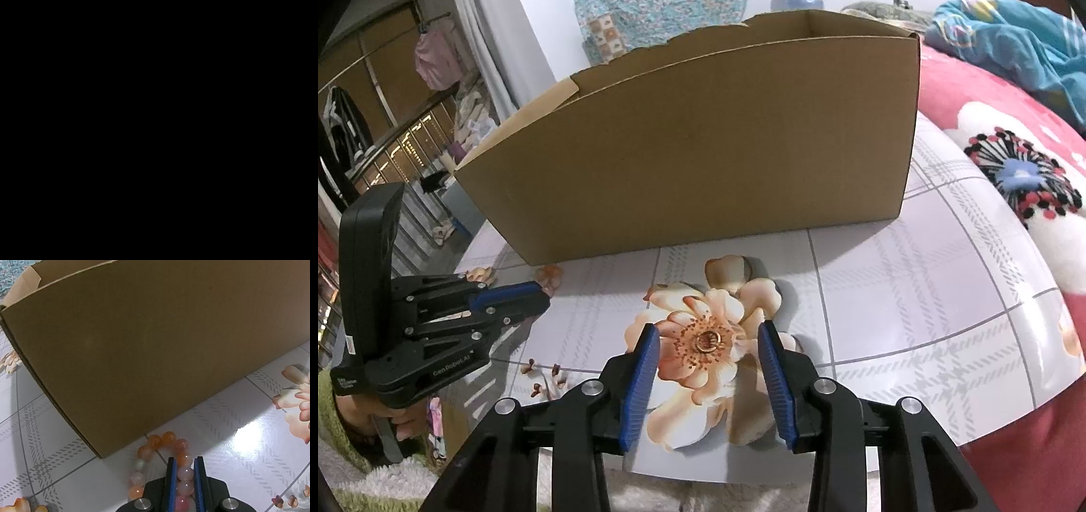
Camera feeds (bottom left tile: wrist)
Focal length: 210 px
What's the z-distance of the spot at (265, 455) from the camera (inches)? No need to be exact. 5 in
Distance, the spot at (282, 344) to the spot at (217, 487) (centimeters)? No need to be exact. 15 cm
